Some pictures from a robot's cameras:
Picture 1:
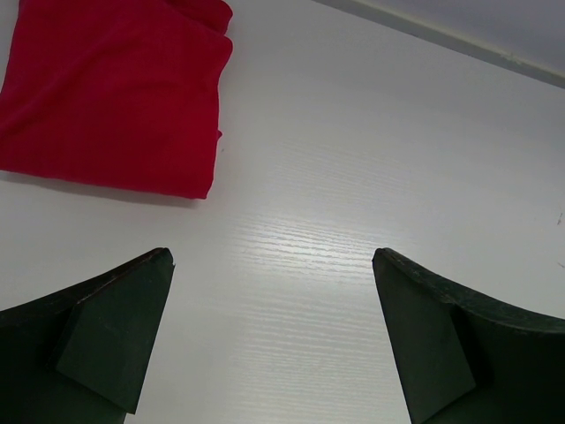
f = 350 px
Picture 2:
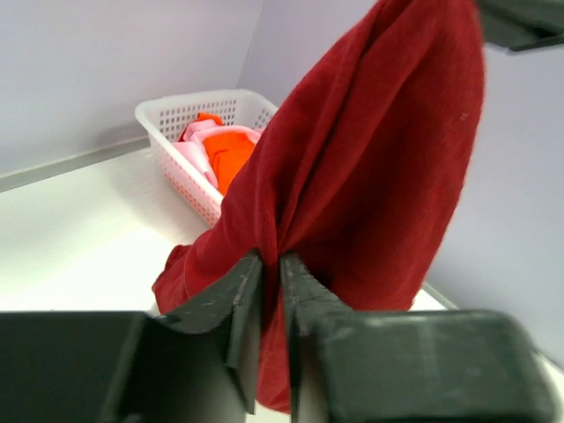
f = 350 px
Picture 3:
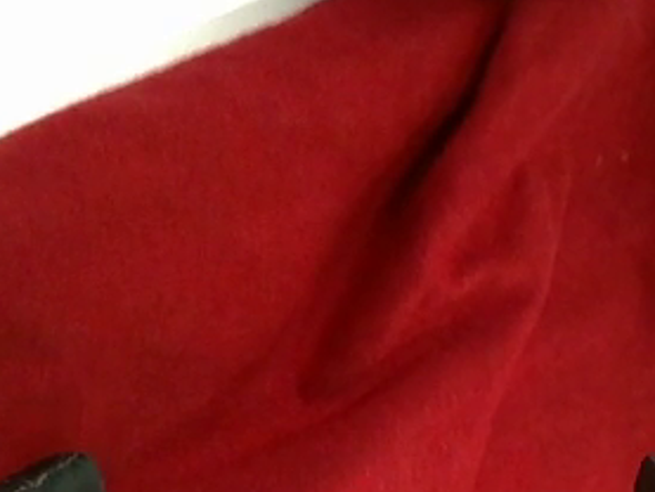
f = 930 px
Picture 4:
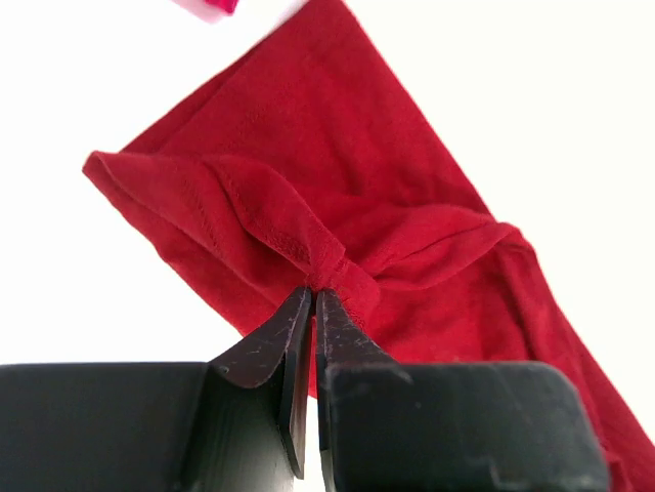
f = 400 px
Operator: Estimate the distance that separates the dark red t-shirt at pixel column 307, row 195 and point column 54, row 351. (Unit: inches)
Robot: 5.9 inches.
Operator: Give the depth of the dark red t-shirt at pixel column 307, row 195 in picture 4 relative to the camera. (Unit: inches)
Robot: 8.0 inches.
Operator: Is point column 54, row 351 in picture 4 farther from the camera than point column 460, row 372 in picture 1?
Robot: Yes.
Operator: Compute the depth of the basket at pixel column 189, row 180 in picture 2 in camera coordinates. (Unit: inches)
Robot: 18.4 inches.
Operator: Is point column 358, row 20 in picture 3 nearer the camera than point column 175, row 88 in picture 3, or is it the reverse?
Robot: Point column 175, row 88 in picture 3.
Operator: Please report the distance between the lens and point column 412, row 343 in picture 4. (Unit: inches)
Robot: 8.6 inches.
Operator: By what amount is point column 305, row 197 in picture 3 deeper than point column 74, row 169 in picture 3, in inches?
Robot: 1.1 inches.
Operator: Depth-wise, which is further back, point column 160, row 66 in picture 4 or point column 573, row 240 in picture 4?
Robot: Point column 573, row 240 in picture 4.
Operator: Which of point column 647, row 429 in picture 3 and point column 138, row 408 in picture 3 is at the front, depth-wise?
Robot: Point column 138, row 408 in picture 3.
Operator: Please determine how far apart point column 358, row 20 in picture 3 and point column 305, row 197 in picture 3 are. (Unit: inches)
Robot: 1.5 inches.
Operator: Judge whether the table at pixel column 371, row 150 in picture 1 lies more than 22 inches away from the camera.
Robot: No.
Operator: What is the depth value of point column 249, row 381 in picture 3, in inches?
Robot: 6.4 inches.
